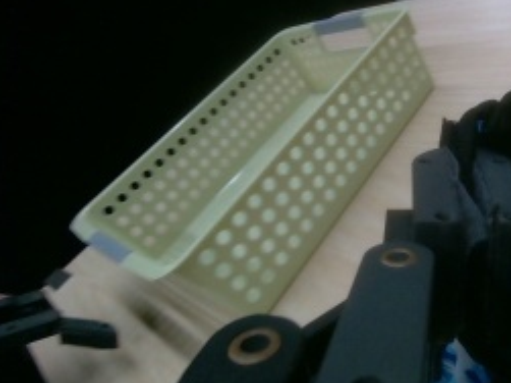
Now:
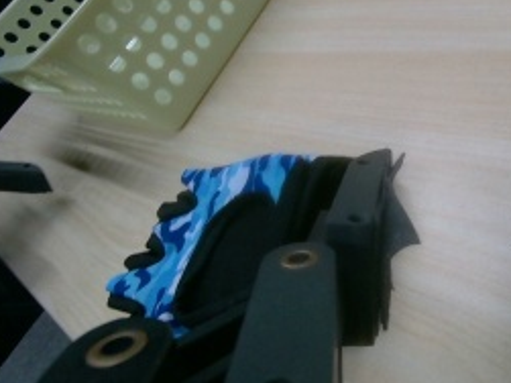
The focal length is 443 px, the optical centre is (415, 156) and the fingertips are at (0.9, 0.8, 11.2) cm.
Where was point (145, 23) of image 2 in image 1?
[252, 232]
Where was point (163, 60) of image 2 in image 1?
[260, 262]
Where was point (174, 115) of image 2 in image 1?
[258, 310]
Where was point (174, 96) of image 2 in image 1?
[262, 293]
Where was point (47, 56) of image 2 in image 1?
[176, 270]
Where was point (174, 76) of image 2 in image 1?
[266, 275]
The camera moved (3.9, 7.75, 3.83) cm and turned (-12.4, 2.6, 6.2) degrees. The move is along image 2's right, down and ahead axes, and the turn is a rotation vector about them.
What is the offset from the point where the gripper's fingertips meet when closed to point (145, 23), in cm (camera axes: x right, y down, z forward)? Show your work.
In image 1: (252, 232)
Lens distortion: small
Corrected for the turn = (252, 232) rotated by (12.4, -2.6, -6.2) degrees = (236, 154)
Disparity in y = 154 - 23 = 131 px
Pixels from centre = 154 - 156 = -2 px
Depth = (focal length * move down - pixels from centre * move ahead) / disparity = (443 * 7.75 - (-2) * 3.83) / 131 = (3433.25 - (-7.66)) / 131 = 3440.91 / 131 = 26.3 cm
Right of the camera ~ -16.2 cm
Down from the camera ~ -8.0 cm
From the fingertips = (right, down, depth) - fingertips = (-16.2, -8.0, 26.3) - (0.9, 0.8, 11.2) = (-17.1, -8.8, 15.1) cm
If I closed now, would that point be between the fingertips? no
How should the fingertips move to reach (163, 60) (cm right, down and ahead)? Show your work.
In image 1: (260, 262)
Lens distortion: small
Corrected for the turn = (260, 262) rotated by (12.4, -2.6, -6.2) degrees = (249, 182)
Disparity in y = 182 - 60 = 122 px
Pixels from centre = 182 - 156 = 26 px
Depth = (focal length * move down - pixels from centre * move ahead) / disparity = (443 * 7.75 - 26 * 3.83) / 122 = (3433.25 - 99.58) / 122 = 3333.67 / 122 = 27.3 cm
Right of the camera = (x - centre x) * depth / focal length = (163 - 415) * 27.3 / 443 = -15.5 cm
Down from the camera = (y - centre y) * depth / focal length = (60 - 156) * 27.3 / 443 = -5.9 cm
From the fingertips = (right, down, depth) - fingertips = (-15.5, -5.9, 27.3) - (0.9, 0.8, 11.2) = (-16.4, -6.7, 16.1) cm
If I closed now, would that point be between the fingertips? no
